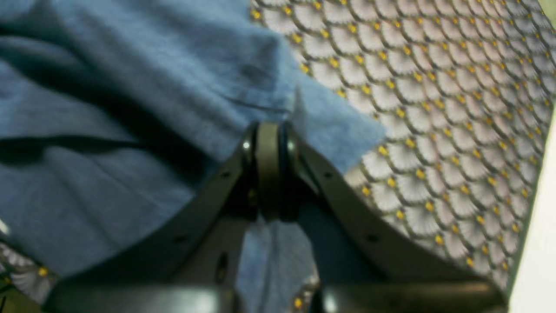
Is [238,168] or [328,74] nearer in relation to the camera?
[238,168]

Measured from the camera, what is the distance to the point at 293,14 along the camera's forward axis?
199 millimetres

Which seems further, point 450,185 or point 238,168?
point 450,185

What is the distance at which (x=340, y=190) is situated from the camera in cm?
7.5

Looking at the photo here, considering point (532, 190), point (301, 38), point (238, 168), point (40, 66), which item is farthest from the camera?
point (532, 190)

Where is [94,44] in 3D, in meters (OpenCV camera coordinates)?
(-0.101, -0.061, 0.129)

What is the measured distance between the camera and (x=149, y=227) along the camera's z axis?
13.5 cm

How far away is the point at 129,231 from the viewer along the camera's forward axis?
5.21 inches

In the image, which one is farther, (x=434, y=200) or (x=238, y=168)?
(x=434, y=200)

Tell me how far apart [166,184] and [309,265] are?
0.111 m

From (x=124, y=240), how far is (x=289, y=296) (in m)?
0.112

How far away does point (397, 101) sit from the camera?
218 millimetres

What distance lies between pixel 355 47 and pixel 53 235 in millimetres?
252

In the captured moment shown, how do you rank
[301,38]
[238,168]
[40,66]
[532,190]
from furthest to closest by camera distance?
[532,190]
[301,38]
[40,66]
[238,168]

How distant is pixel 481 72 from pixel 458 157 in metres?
0.103

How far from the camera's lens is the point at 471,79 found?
0.247 meters

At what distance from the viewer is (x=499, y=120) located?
0.830ft

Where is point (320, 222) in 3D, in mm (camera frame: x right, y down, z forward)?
(13, 21, 77)

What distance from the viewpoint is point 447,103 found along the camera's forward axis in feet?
0.770

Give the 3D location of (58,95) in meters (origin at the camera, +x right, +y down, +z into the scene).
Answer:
(-0.126, -0.035, 0.134)

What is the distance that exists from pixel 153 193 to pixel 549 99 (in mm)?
436

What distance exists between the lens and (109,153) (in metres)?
0.138

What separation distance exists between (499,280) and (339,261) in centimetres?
26.7
